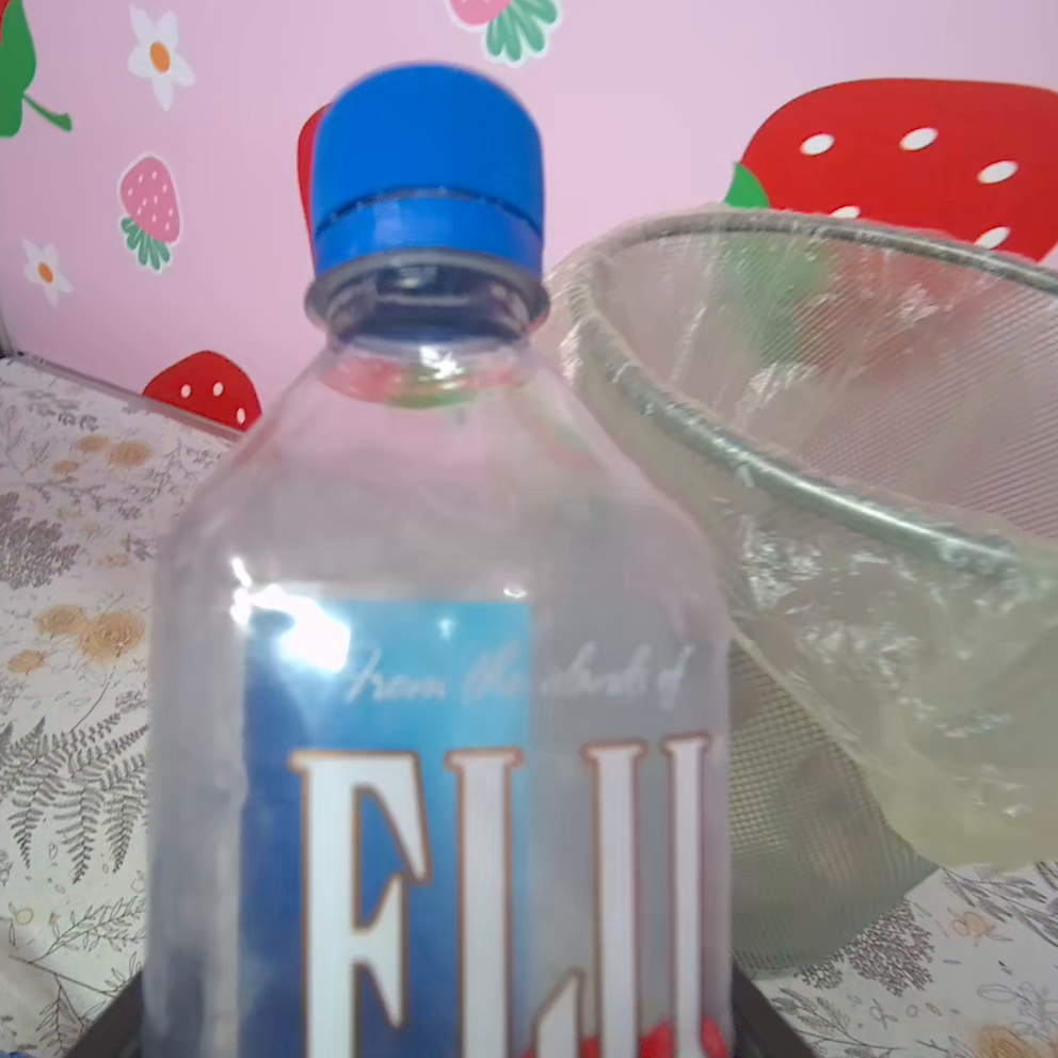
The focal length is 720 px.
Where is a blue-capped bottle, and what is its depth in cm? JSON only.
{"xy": [434, 981], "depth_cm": 5.8}
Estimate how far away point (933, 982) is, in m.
0.384
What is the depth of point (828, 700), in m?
0.198
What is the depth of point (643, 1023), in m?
0.063
